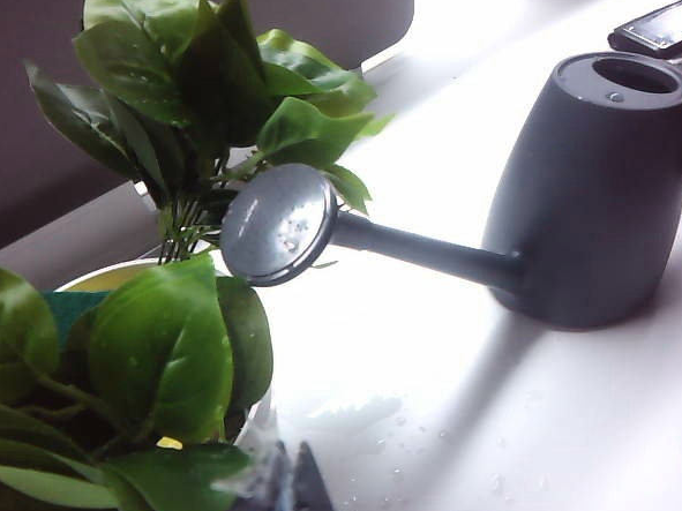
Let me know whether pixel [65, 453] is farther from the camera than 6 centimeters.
yep
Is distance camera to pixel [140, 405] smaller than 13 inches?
yep
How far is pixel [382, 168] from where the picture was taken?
That's 56.1 centimeters.
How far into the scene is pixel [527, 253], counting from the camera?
It's 36.6 centimeters away.
